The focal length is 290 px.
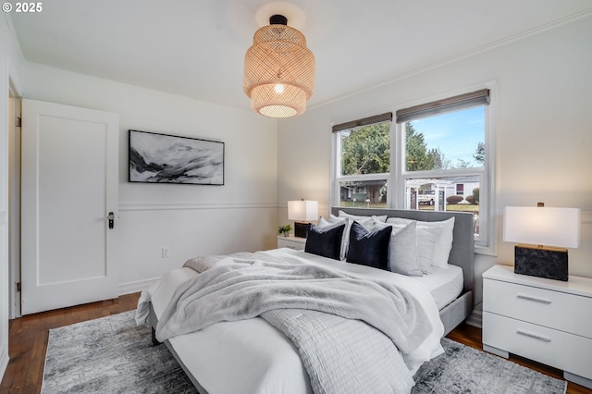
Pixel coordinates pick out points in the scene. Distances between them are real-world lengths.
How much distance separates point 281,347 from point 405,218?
7.06 feet

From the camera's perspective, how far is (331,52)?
2695 mm

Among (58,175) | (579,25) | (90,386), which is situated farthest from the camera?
(58,175)

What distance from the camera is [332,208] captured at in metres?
3.78

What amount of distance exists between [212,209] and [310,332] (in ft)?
10.6

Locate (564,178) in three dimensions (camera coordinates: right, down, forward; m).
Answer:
(2.08, -0.15, 2.22)

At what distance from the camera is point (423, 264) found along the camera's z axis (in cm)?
238

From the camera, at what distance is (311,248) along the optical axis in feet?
9.48

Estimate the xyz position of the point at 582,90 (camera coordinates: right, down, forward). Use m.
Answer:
(2.15, -0.80, 2.16)

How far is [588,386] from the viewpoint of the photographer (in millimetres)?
1805

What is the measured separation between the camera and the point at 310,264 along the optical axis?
2068 millimetres

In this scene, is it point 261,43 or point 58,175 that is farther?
point 58,175

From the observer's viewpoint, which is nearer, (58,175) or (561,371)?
(561,371)

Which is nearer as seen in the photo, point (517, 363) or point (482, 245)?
point (517, 363)

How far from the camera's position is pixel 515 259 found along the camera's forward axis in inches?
87.4

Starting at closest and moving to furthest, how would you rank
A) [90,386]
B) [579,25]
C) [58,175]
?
1. [90,386]
2. [579,25]
3. [58,175]

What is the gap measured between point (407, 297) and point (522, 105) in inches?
77.8

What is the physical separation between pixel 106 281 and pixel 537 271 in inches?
162

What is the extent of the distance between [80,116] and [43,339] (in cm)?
219

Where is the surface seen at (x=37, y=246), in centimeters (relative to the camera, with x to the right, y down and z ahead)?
(-261, 50, 290)

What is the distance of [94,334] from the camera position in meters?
2.45

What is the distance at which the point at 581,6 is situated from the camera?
2.08 meters

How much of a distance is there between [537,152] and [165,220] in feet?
13.2
